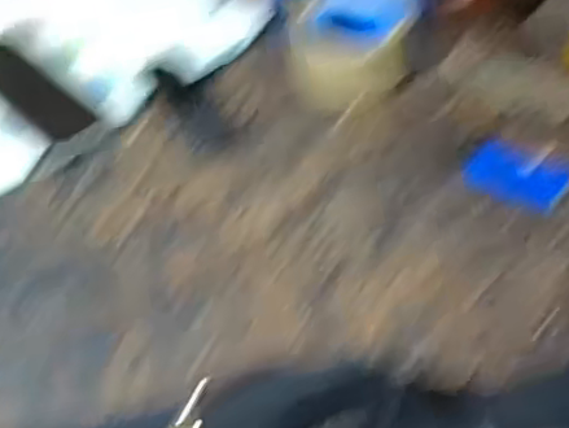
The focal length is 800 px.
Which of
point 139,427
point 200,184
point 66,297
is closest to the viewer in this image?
point 139,427

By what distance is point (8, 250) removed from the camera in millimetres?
577

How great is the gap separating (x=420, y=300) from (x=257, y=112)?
215 mm

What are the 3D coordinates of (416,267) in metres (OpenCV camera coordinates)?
(0.089, 0.036, 0.545)

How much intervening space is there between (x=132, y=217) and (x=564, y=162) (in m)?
0.317

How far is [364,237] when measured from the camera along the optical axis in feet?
1.847

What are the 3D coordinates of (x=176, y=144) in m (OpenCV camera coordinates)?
(-0.086, -0.055, 0.631)

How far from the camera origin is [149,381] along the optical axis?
0.512 m

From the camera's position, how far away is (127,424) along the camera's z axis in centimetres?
49.1

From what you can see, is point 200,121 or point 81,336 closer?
point 81,336

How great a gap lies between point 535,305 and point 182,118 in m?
0.306

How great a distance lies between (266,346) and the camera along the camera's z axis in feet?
1.706

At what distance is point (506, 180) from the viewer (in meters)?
0.581

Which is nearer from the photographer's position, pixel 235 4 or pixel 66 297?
pixel 66 297

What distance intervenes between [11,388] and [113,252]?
117mm

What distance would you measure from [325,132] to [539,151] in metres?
0.159

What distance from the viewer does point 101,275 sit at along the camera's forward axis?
21.97 inches

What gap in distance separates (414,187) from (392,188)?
16mm

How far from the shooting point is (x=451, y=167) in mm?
593

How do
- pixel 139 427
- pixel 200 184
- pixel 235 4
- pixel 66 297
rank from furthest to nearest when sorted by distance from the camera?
pixel 235 4 > pixel 200 184 > pixel 66 297 > pixel 139 427

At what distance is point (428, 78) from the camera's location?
25.41 inches

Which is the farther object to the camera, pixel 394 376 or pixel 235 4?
pixel 235 4

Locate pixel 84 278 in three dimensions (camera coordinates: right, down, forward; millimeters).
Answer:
(-140, 45, 556)
